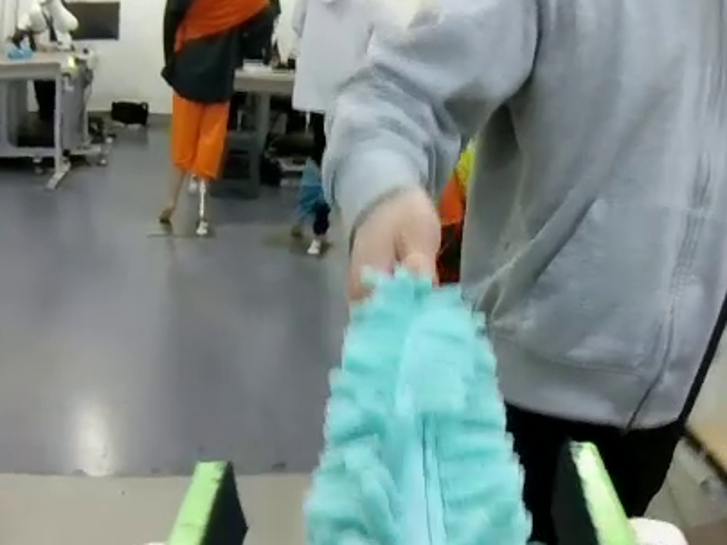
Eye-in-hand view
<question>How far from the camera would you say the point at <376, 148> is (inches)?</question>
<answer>18.2 inches.</answer>
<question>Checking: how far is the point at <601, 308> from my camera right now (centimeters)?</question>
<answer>59.7 centimeters.</answer>
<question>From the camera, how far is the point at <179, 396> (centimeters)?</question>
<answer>212.8 centimeters.</answer>
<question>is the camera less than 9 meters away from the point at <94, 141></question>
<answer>Yes.</answer>
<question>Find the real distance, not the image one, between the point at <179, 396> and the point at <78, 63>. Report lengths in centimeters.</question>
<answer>286.4 centimeters.</answer>
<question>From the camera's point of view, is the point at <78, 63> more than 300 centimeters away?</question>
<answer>Yes.</answer>
